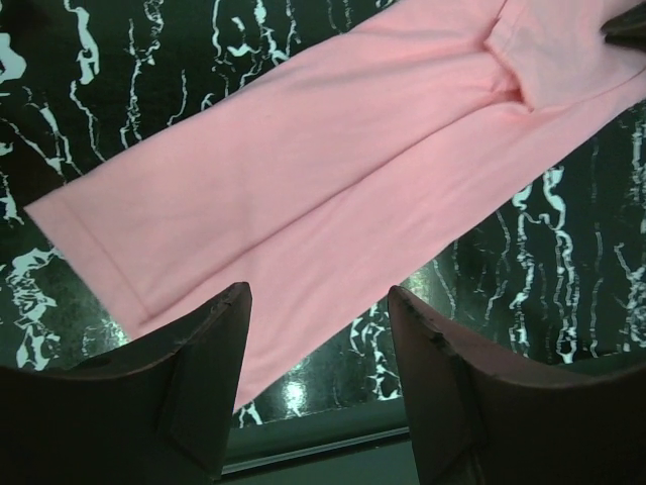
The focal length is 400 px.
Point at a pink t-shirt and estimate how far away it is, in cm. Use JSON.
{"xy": [333, 152], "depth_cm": 32.9}
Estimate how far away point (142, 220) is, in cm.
29.3
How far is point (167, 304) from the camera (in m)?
0.298
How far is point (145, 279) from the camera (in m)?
0.296
